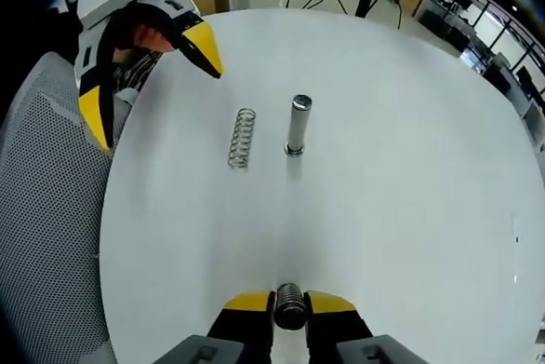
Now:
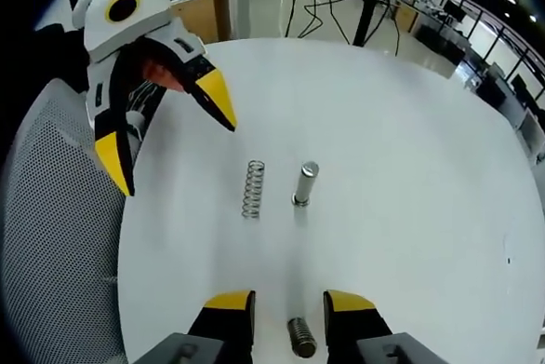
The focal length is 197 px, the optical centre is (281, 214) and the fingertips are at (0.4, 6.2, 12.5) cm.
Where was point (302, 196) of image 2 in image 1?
[296, 143]
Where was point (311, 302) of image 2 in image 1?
[306, 268]
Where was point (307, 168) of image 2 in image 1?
[298, 101]
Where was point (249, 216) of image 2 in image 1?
[236, 166]
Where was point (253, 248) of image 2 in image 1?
[240, 200]
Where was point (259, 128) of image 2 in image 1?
[252, 81]
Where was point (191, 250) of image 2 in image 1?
[173, 207]
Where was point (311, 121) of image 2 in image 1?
[307, 76]
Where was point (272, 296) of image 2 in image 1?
[261, 260]
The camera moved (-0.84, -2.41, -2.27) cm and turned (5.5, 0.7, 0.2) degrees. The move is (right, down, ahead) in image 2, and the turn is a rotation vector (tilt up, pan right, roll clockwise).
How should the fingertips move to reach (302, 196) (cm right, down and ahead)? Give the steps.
Match in image 1: (296, 143)
Lens distortion: too large to triangulate
Estimated depth ≈ 16.9 cm
Right of the camera = (x - centre x) · depth / focal length = (302 - 281) · 16.9 / 197 = 1.8 cm
Down from the camera = (y - centre y) · depth / focal length = (196 - 214) · 16.9 / 197 = -1.5 cm
Offset = (right, down, depth) - fingertips = (1.8, -1.5, 16.9) - (0.4, 6.2, 12.5) = (1.4, -7.7, 4.4) cm
Between the fingers? no
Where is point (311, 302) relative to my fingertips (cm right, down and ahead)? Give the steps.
Match in image 1: (306, 268)
Lens distortion: too large to triangulate
Estimated depth ≈ 15.5 cm
Right of the camera ≈ 2.5 cm
Down from the camera ≈ 7.5 cm
Offset = (right, down, depth) - fingertips = (2.5, 7.5, 15.5) - (0.4, 6.2, 12.5) = (2.1, 1.3, 3.0) cm
Between the fingers? no
